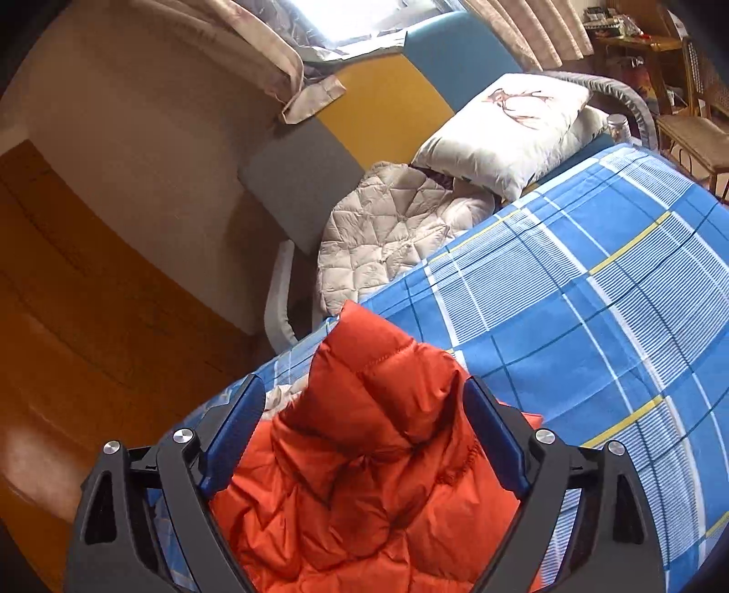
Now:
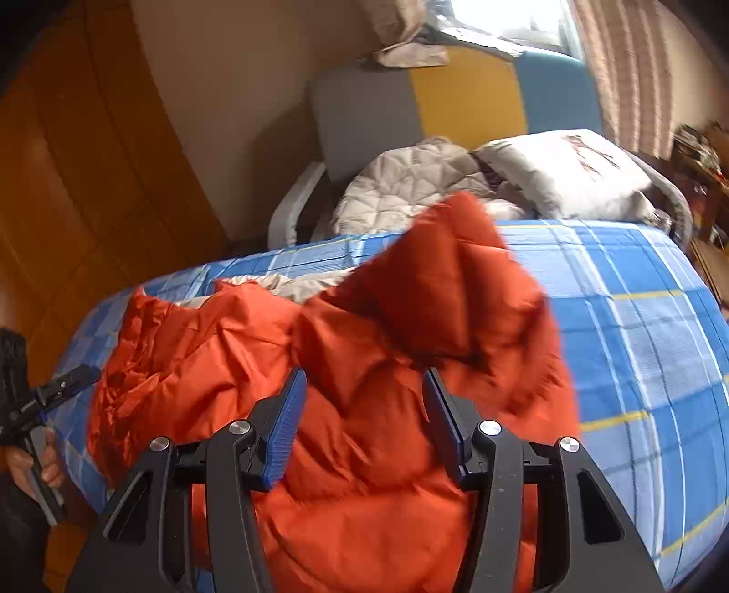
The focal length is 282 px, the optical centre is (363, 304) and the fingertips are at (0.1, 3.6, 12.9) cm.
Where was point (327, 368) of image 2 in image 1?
[304, 478]
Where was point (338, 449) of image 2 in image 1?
[328, 536]
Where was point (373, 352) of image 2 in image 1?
[334, 460]
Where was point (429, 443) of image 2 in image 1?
[386, 522]
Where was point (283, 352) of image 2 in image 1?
[274, 466]
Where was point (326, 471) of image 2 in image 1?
[325, 552]
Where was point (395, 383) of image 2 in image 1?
[354, 482]
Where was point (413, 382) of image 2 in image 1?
[369, 476]
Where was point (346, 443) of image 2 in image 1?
[333, 529]
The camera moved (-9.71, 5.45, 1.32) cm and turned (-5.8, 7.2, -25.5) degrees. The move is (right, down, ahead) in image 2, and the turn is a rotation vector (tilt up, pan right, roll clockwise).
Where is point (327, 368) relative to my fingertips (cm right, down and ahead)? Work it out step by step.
In image 1: (304, 478)
Lens distortion: too large to triangulate
Estimated depth ≈ 17.9 cm
Right of the camera = (x - centre x) · depth / focal length = (327 - 363) · 17.9 / 282 = -2.3 cm
Down from the camera = (y - centre y) · depth / focal length = (368 - 304) · 17.9 / 282 = 4.1 cm
Offset = (right, down, depth) - fingertips = (-2.3, 4.1, 17.9) - (0.1, 3.6, 12.9) = (-2.4, 0.5, 5.0) cm
Between the fingers? no
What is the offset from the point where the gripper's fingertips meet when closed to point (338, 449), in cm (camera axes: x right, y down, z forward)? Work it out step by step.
In image 1: (328, 536)
Lens distortion: too large to triangulate
Estimated depth ≈ 14.5 cm
Right of the camera ≈ -1.4 cm
Down from the camera ≈ 8.3 cm
Offset = (right, down, depth) - fingertips = (-1.4, 8.3, 14.5) - (0.1, 3.6, 12.9) = (-1.5, 4.7, 1.6) cm
Between the fingers? no
